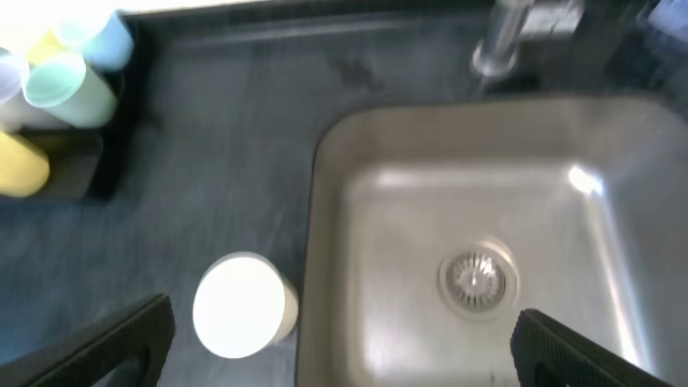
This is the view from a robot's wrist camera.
Query: the fingertips are the origin. camera axes are x right, y up, z forward. where is the faucet, in inches?
Result: (7.4, 8.5, 10.4)
Query: so where's the white cup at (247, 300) relative to the camera? x, y, z please, in inches, axes x right, y up, z forward.
Result: (-3.0, -3.3, 11.2)
